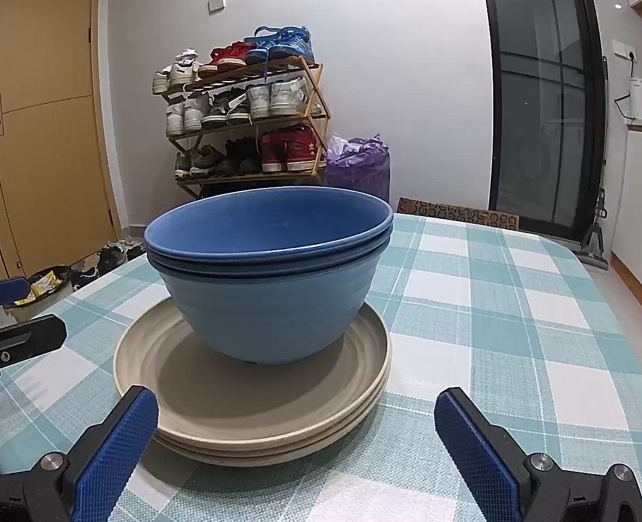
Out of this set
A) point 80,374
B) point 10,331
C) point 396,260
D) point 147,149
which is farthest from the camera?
point 147,149

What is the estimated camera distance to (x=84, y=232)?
1750mm

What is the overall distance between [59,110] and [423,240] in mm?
2109

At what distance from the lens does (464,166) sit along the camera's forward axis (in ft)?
3.941

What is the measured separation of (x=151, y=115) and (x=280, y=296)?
1995 mm

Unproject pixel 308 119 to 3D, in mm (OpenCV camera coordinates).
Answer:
(-36, -503, 1126)

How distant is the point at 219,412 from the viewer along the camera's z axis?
0.188 m

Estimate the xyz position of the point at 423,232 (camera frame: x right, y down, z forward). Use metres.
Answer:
(0.176, -0.051, 0.563)

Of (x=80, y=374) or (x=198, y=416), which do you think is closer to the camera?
(x=198, y=416)

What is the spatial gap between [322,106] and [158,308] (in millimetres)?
1198

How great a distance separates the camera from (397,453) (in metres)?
0.179

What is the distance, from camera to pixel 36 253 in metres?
1.443

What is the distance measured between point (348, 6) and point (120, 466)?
150.6 cm

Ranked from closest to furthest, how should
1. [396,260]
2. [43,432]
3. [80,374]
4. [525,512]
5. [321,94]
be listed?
1. [525,512]
2. [43,432]
3. [80,374]
4. [396,260]
5. [321,94]

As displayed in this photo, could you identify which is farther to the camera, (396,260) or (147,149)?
(147,149)

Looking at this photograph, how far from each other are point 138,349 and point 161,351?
2.0 cm

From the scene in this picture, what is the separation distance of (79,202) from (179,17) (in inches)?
49.21

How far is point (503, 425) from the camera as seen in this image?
18.9 centimetres

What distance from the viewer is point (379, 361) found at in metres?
0.216

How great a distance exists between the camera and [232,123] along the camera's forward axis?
116.6cm

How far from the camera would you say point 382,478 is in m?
0.162

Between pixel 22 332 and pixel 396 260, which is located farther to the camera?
pixel 396 260

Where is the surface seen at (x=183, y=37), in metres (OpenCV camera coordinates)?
(-0.686, -1.207, 1.397)
